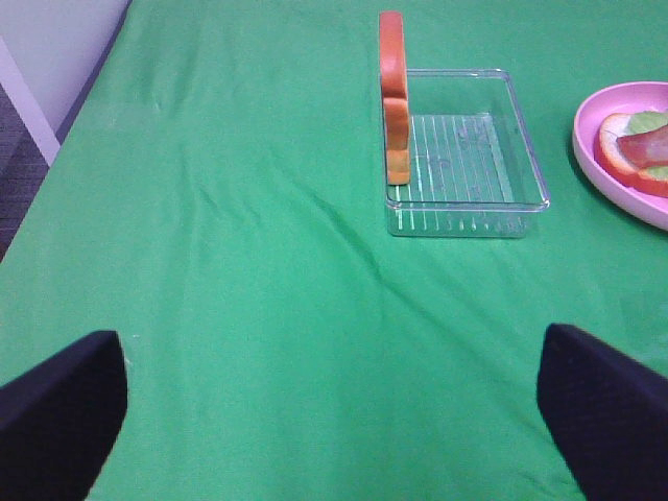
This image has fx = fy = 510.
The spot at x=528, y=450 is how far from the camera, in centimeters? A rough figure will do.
34 cm
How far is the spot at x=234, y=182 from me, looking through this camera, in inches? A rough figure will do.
20 in
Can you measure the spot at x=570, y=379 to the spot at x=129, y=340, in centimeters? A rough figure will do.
35 cm
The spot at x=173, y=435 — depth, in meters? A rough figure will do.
0.35 m
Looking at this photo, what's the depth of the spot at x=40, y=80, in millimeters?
552 mm
